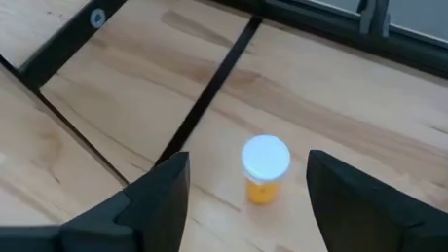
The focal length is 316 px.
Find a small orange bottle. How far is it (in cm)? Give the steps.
Pixel: (265, 167)
Edge pixels: (244, 172), (290, 165)
Size in pixels = √((290 − 244)² + (172 − 165)²) = 47 px
Real size ≈ 2.6 cm
Distance = focal length × real size / size in pixels = 316 × 2.6 / 47 = 17.5 cm
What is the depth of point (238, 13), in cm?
31.9
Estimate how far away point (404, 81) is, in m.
0.26
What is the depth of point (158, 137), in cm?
25.3
